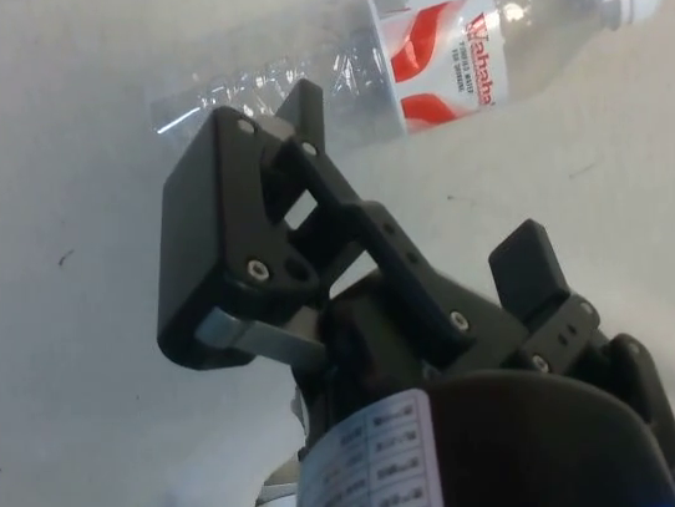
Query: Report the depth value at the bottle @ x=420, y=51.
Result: That's 318 mm.
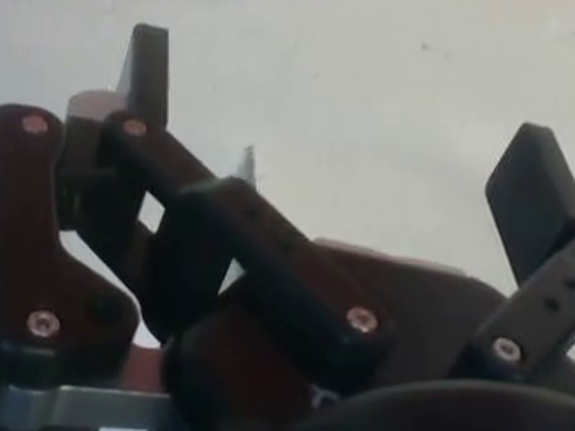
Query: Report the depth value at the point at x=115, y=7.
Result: That's 489 mm.
